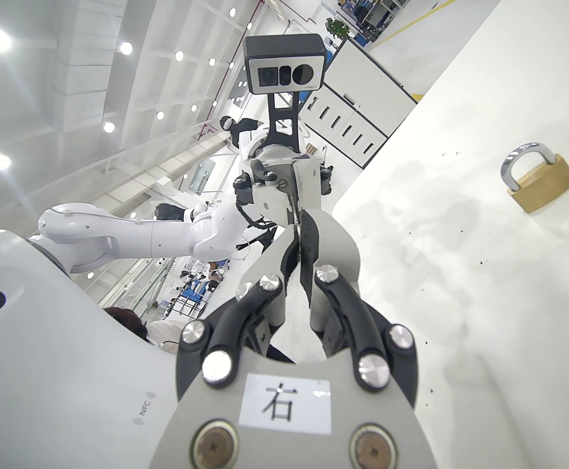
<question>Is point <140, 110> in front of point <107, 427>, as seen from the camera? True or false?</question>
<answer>false</answer>
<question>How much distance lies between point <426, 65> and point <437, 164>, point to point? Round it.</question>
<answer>2.7 m</answer>
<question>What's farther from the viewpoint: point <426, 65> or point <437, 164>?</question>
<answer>point <426, 65></answer>
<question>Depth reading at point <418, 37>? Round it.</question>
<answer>2.7 m</answer>
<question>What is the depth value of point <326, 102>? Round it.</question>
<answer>2.0 m</answer>
